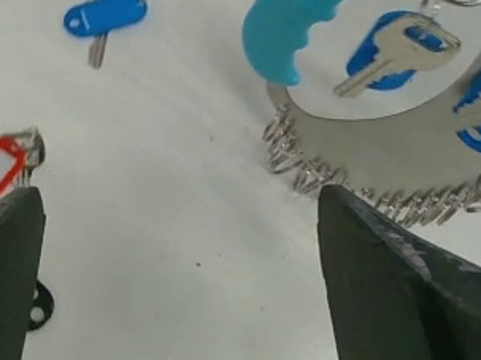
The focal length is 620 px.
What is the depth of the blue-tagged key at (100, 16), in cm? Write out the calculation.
Real size ≈ 4.8 cm
Opposite edges: (66, 26), (146, 3)
Apparent size = √((146 - 66)² + (26 - 3)²) = 83 px
Depth = focal length · real size / apparent size = 620 · 4.8 / 83 = 35.9 cm
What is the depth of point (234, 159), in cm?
32.6
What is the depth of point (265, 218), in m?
0.31
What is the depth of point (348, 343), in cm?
11.9
